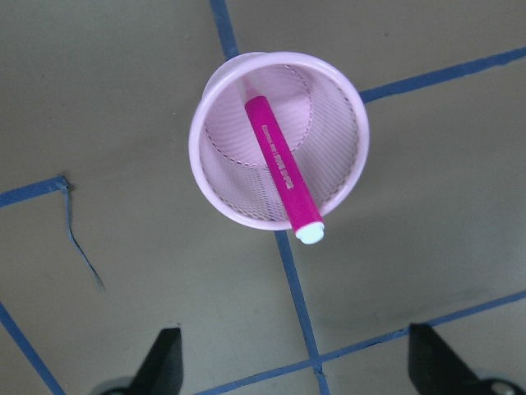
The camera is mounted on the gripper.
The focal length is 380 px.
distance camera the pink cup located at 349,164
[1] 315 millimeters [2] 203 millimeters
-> 2
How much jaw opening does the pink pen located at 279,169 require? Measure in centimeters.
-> 1.4 centimeters
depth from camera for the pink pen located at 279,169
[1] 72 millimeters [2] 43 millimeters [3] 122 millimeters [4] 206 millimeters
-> 4
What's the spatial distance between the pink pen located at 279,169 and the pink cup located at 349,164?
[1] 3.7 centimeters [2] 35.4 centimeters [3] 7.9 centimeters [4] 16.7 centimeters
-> 1
